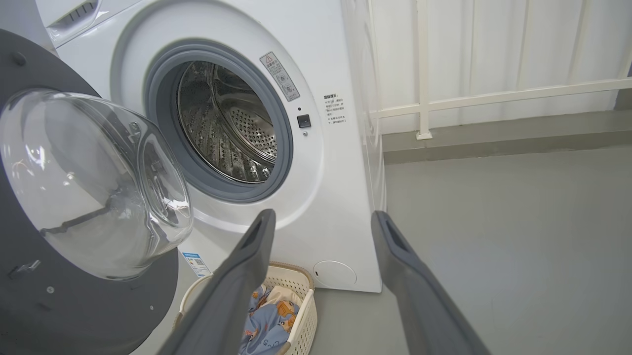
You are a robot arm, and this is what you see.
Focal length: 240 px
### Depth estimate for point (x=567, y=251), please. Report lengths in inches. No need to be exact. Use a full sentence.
The depth of point (x=567, y=251) is 23 inches.

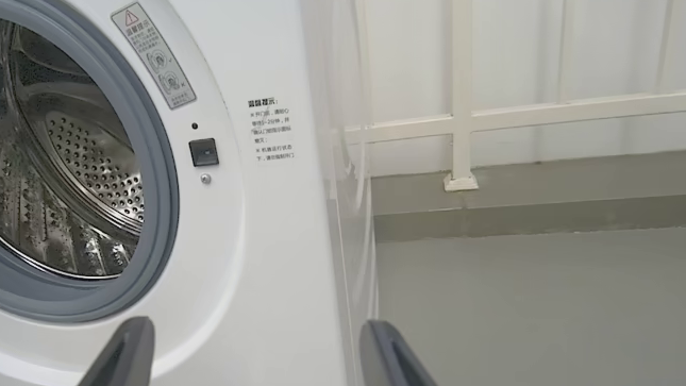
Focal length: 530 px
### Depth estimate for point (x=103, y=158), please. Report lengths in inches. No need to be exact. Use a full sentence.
The depth of point (x=103, y=158) is 30 inches.

